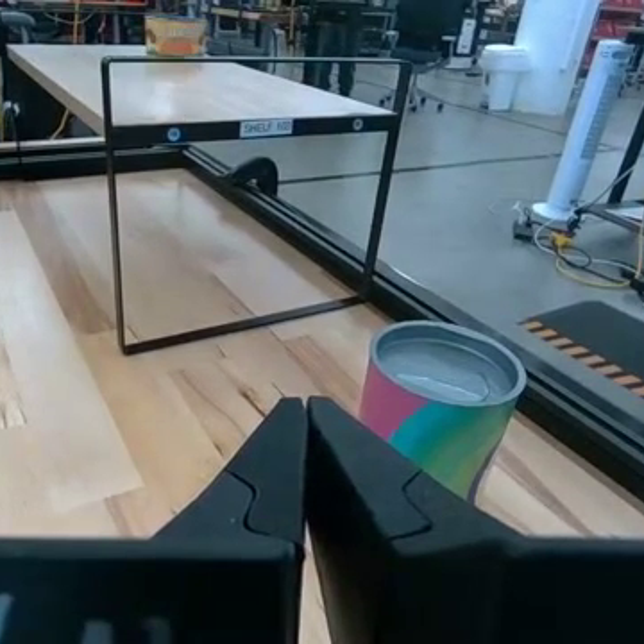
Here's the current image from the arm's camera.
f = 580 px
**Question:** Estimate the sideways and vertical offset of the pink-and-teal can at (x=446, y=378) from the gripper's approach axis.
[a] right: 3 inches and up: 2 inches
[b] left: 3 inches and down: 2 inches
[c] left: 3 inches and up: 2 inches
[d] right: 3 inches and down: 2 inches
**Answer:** d

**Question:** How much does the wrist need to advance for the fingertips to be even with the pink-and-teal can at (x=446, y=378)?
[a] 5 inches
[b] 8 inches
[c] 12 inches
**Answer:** a

